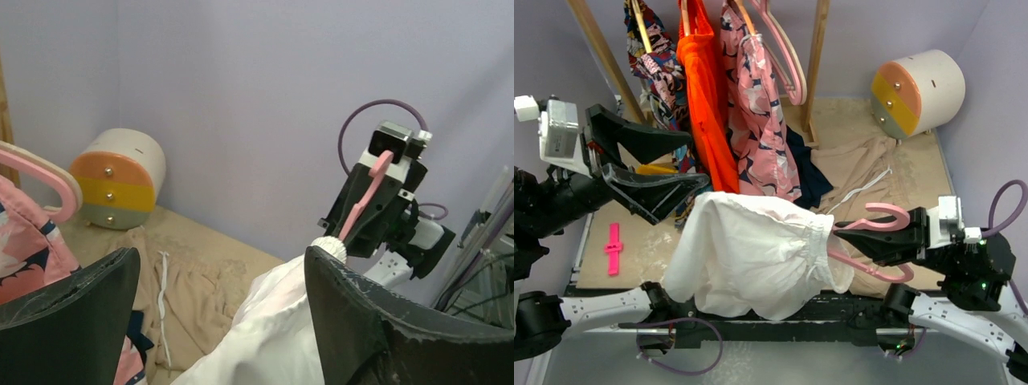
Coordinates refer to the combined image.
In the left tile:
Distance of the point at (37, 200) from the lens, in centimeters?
That's 87.5 cm.

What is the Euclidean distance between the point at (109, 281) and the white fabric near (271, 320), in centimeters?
Roughly 13.0 cm.

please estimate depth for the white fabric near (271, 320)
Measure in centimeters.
The depth is 21.5 cm.

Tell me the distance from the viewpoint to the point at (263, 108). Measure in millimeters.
It's 908 mm away.

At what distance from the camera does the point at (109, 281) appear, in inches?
The point at (109, 281) sits about 4.3 in away.

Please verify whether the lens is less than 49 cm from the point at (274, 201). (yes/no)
No.

